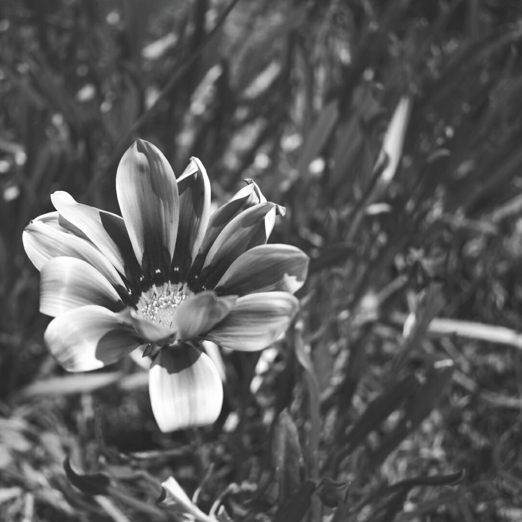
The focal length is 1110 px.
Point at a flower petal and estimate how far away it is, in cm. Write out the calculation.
Position in the image: (150, 207)
Opposite edges: (140, 139), (159, 282)
Span in the image = √((159 − 140)² + (282 − 139)²) = 144 px
Real span ≈ 3.7 cm
Depth = focal length × real span / span in the image = 1110 × 3.7 / 144 = 28.5 cm
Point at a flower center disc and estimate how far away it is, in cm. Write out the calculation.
Position in the image: (161, 303)
Opposite edges: (143, 316), (184, 288)
Span in the image = √((184 − 143)² + (316 − 288)²) = 50 px
Real span ≈ 1.3 cm
Depth = focal length × real span / span in the image = 1110 × 1.3 / 50 = 28.9 cm
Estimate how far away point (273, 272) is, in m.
0.27
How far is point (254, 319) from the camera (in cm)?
26.4
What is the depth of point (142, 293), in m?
0.30
